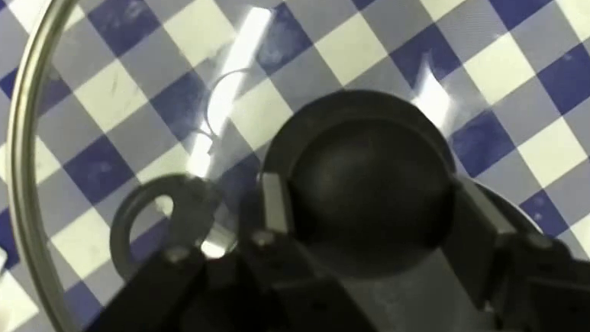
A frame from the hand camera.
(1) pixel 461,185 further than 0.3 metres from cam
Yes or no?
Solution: No
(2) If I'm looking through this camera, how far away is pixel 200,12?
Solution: The depth of pixel 200,12 is 43.8 centimetres.
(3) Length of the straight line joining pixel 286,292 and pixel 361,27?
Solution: Going straight from pixel 286,292 to pixel 361,27 covers 37.5 centimetres.
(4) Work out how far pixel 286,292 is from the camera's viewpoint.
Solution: Relative to the camera, pixel 286,292 sits at a depth of 10.2 centimetres.
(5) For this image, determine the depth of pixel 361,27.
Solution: Along the camera's viewing axis, pixel 361,27 is 44.9 centimetres out.
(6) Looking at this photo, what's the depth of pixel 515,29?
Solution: Pixel 515,29 sits 45.8 centimetres from the camera.
